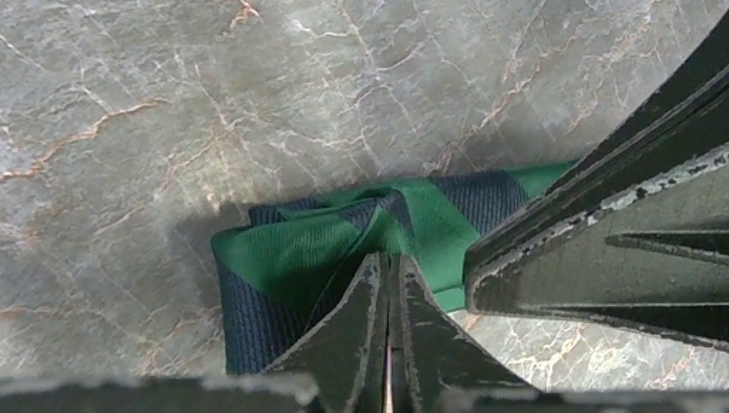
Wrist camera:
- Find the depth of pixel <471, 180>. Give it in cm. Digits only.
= 18
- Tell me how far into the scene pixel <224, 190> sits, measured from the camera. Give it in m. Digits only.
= 0.15
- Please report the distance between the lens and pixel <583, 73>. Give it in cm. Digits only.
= 22
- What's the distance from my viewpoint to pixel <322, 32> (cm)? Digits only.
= 17
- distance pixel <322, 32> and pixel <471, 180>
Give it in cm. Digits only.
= 6
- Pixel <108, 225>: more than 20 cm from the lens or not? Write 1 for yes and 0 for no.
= 0
